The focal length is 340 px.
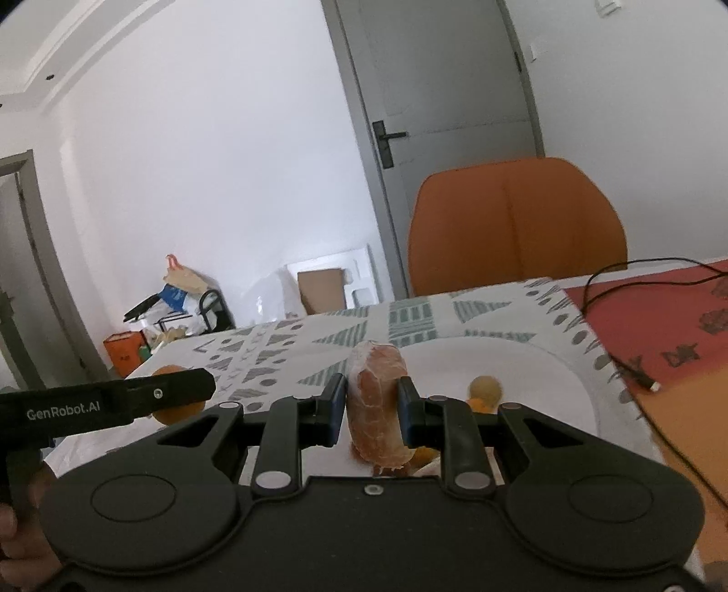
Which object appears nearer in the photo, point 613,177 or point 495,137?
point 613,177

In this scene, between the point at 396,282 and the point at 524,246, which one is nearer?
the point at 524,246

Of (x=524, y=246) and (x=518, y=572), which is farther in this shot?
(x=524, y=246)

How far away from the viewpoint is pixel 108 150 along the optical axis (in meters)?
1.579

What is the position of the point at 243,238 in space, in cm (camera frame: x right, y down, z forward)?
(-71.6, -34.4, 174.5)

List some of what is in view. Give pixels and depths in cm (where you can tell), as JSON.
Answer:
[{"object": "black cable", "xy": [628, 364]}, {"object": "small yellowish fruit", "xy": [486, 387], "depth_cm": 24.3}, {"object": "orange", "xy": [178, 415]}, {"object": "red mat", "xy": [660, 328], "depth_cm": 27.4}, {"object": "white plate", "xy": [537, 378], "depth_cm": 23.3}]

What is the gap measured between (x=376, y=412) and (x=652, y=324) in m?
0.355

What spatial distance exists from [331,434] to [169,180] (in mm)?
2095

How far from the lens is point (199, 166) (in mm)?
1602

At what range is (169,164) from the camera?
63.29 inches

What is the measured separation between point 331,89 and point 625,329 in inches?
62.48

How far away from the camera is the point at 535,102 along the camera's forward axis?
128.0cm

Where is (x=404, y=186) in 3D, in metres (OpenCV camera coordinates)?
(0.145, -0.544, 1.547)

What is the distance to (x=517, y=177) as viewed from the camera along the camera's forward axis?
664 mm

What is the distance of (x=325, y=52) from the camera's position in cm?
131.2

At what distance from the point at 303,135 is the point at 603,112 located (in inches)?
51.67

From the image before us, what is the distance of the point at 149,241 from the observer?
5.942ft

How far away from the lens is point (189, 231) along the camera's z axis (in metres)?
1.759
